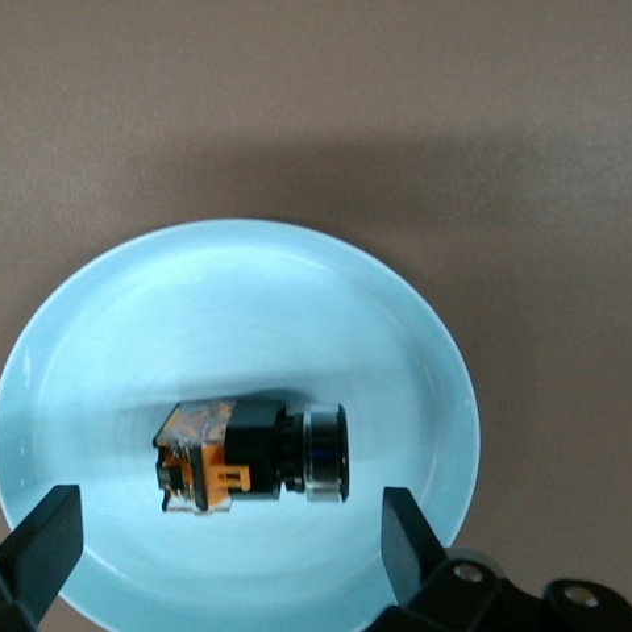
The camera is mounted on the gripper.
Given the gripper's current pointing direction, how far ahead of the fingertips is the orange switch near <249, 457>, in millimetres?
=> ~9 mm
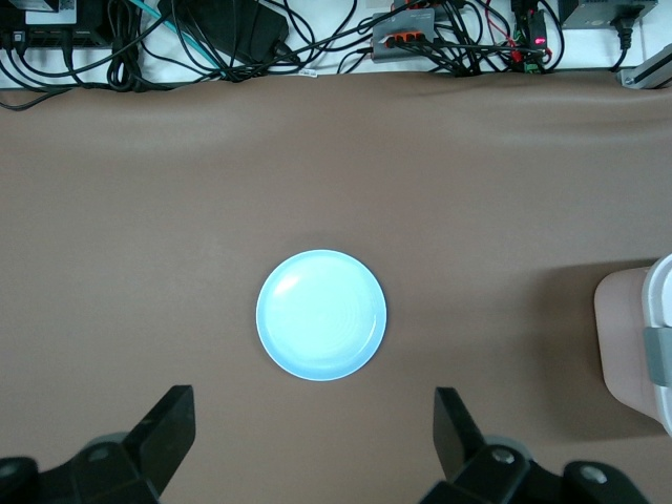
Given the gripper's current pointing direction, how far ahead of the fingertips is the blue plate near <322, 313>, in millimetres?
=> ~426 mm
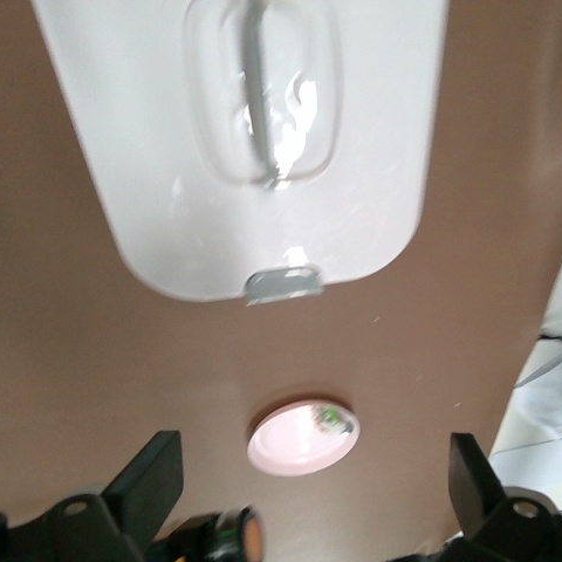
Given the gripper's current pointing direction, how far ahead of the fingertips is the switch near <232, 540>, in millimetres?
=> ~92 mm
